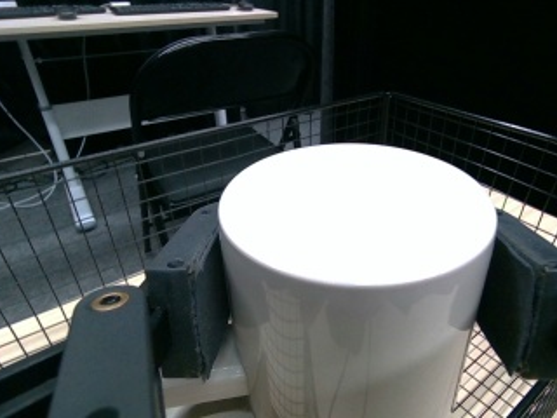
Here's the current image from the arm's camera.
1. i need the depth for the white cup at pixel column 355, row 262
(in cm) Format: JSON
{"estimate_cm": 5.7}
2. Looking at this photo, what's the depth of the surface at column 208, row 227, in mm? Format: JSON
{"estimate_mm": 87}
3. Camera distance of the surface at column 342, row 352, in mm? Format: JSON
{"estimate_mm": 59}
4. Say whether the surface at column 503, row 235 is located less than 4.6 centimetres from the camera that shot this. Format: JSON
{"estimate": false}
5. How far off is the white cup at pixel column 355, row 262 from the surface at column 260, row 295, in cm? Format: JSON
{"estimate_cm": 1.7}
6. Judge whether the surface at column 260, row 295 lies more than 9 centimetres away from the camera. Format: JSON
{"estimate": false}
